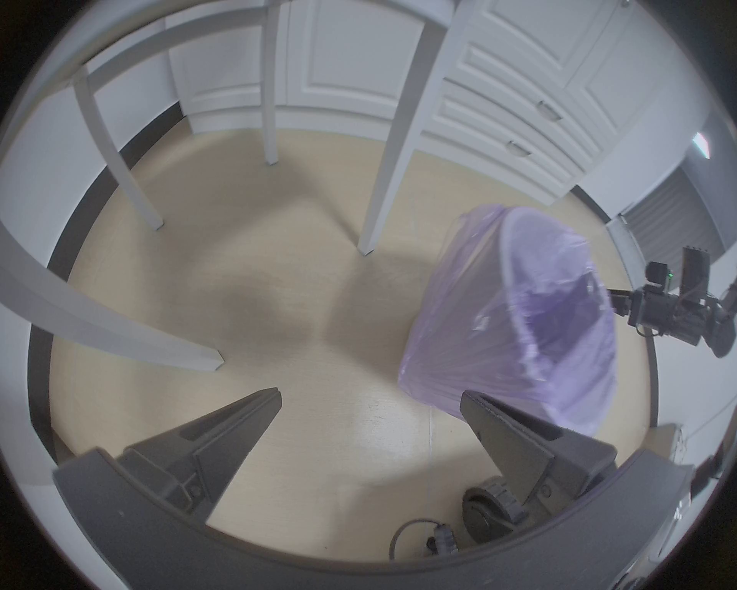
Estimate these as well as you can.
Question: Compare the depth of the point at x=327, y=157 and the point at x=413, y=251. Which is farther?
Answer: point at x=327, y=157

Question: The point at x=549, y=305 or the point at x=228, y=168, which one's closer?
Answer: point at x=549, y=305

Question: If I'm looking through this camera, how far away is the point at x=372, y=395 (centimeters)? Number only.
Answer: 29.4

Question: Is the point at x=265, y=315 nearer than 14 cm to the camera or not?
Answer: nope

